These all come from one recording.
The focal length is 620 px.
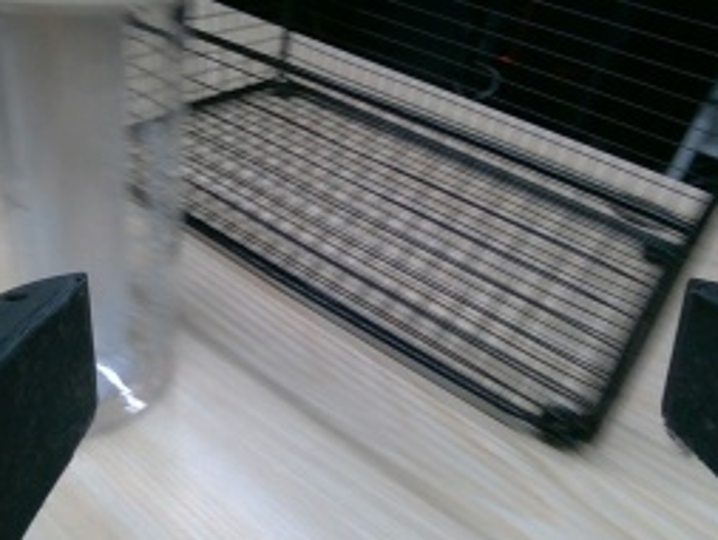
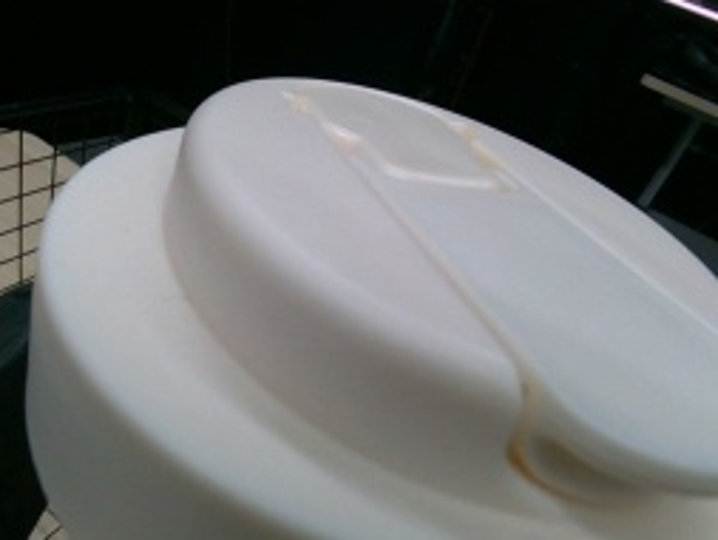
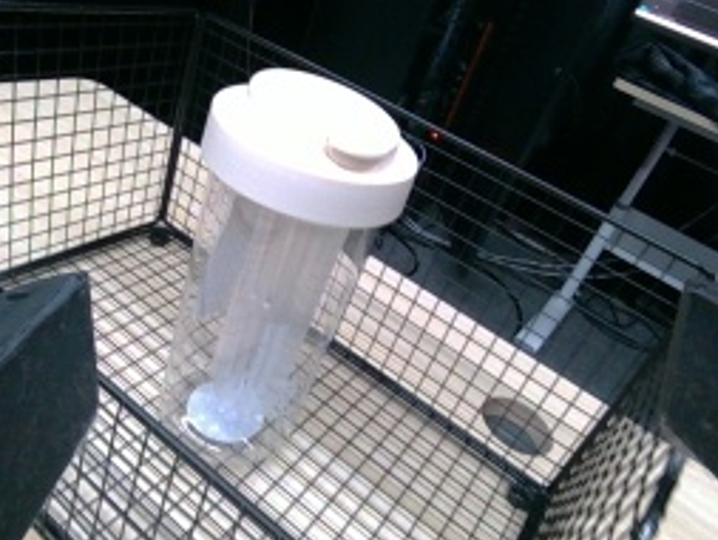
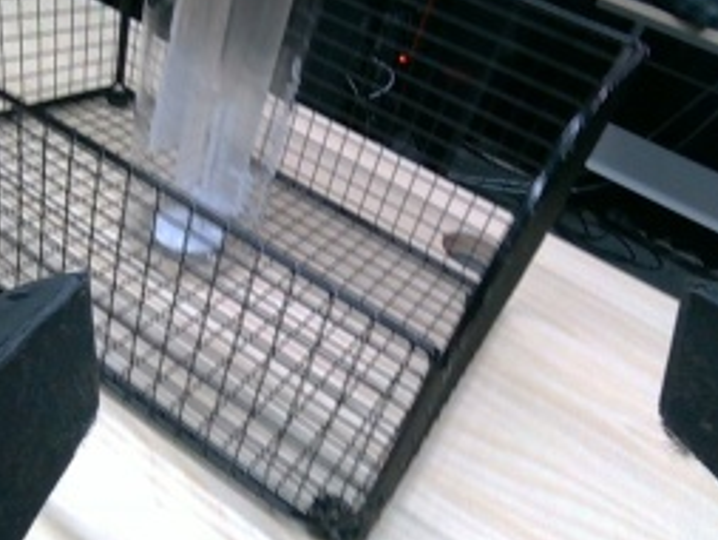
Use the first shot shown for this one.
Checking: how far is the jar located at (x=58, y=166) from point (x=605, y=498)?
21.8 cm.
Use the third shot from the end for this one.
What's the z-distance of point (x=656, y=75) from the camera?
127.2 cm.
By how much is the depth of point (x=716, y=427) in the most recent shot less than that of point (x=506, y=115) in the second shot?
149.3 cm.
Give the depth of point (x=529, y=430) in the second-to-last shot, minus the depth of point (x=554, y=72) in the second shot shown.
-103.4 cm.
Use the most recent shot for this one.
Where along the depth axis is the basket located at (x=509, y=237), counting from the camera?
17.2 cm.
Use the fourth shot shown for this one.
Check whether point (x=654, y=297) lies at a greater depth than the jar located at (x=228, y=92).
Yes.
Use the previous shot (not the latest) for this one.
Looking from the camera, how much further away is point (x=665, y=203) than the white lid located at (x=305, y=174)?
166.0 cm.
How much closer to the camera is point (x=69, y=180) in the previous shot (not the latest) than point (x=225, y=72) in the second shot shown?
96.0 cm.
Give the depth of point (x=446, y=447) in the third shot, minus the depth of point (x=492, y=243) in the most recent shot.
-7.6 cm.
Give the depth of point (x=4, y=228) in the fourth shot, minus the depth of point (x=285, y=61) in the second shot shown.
-122.0 cm.
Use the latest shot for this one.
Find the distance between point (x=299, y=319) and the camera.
31.8 cm.
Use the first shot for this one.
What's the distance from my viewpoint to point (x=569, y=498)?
23.4 cm.
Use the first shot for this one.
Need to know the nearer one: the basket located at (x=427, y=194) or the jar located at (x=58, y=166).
The jar.
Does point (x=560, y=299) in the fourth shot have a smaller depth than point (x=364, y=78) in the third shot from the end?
Yes.
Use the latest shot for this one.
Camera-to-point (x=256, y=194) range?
29.7 cm.
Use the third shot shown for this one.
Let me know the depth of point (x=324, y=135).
22.0 cm.
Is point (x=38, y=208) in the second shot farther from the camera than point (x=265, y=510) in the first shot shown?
Yes.
